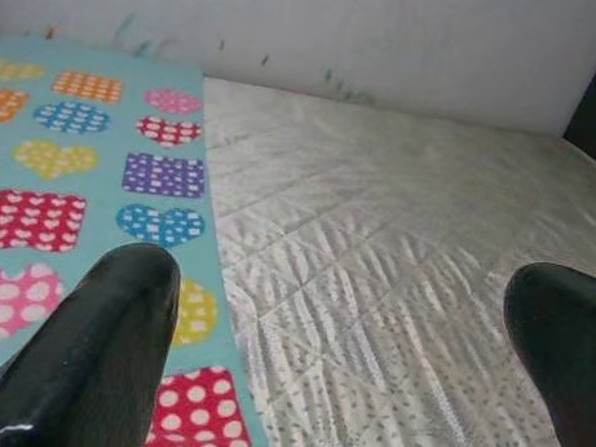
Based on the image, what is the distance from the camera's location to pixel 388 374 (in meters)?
0.607

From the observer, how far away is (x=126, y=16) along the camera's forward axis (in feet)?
4.154

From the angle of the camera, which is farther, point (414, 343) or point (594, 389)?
point (414, 343)

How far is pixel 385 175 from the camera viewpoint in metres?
1.102

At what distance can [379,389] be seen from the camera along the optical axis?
22.97 inches

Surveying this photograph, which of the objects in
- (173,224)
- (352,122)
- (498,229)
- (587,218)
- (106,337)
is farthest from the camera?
(352,122)

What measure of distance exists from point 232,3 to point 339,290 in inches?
34.60

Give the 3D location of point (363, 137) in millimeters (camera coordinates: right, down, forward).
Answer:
(157, -203, 1260)

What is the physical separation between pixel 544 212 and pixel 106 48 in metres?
1.087

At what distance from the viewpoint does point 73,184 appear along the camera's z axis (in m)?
0.788

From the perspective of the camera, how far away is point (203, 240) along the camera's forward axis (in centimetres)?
74.8

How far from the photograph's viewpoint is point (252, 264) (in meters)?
0.730

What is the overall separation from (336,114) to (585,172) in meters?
0.725

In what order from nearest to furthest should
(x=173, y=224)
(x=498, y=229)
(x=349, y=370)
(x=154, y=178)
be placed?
(x=349, y=370) < (x=173, y=224) < (x=154, y=178) < (x=498, y=229)

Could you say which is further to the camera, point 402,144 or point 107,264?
point 402,144

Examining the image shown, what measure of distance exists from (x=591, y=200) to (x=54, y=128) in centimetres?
120.5

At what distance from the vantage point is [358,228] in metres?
0.884

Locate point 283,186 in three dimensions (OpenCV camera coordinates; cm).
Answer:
(-2.5, -6.5, 94.5)

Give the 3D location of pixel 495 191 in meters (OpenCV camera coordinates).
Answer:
(0.444, -0.070, 1.174)

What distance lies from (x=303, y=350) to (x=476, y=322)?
276 millimetres

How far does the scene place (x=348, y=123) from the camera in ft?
4.315

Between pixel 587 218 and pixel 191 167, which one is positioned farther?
pixel 587 218

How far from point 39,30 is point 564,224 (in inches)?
49.39
